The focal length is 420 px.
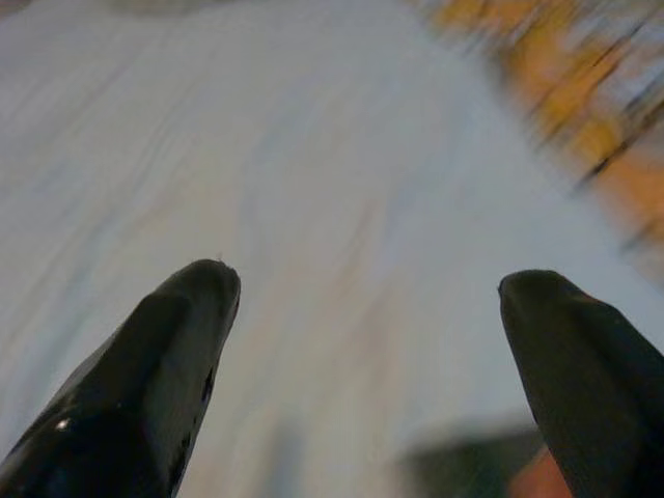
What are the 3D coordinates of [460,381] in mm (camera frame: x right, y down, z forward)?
(59, 63, 202)

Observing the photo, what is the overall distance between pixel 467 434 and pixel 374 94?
0.36 m

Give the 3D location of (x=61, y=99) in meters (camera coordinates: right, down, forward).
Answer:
(-0.299, -0.165, 0.455)

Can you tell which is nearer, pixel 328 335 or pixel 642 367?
pixel 642 367

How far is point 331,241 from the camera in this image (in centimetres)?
28.0

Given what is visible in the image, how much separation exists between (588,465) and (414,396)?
0.13 metres

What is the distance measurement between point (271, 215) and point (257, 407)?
0.14 meters

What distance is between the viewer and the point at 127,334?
67mm

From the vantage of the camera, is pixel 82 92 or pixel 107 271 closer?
pixel 107 271

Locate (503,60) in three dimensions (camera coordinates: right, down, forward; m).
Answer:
(0.200, -0.227, 0.503)

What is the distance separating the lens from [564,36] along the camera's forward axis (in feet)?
1.73

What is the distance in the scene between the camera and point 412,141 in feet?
1.23

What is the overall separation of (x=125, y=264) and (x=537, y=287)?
9.85 inches

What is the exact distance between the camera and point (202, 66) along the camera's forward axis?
51.6 cm

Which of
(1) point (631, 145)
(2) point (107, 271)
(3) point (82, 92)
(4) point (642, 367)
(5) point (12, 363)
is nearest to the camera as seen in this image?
(4) point (642, 367)

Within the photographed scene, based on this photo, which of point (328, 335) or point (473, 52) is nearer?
point (328, 335)

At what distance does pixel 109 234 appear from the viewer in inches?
11.29

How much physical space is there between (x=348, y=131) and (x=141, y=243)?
20.7 centimetres

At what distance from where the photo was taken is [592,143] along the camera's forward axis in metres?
0.34

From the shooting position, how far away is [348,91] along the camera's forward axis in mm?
456

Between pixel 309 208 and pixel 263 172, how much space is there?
0.06 metres

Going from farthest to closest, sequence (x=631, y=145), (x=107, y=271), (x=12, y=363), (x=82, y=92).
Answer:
1. (x=82, y=92)
2. (x=631, y=145)
3. (x=107, y=271)
4. (x=12, y=363)

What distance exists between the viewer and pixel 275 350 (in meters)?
0.22
